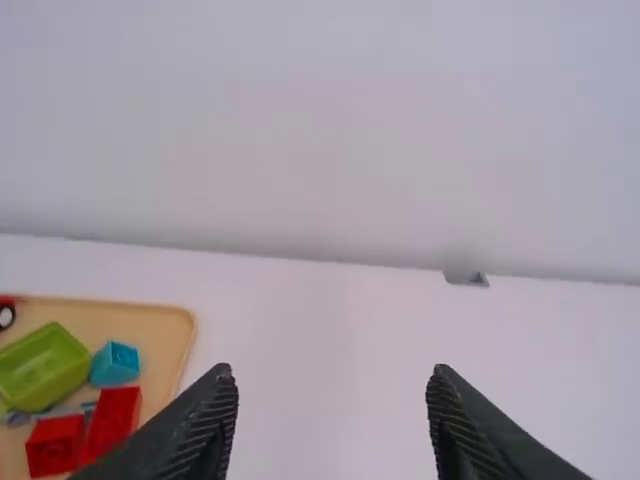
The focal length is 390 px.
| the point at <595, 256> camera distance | 24 in |
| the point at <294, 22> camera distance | 17 in |
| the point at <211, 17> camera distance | 17 in |
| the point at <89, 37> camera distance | 17 in |
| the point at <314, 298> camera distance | 20 in |
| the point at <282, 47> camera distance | 18 in |
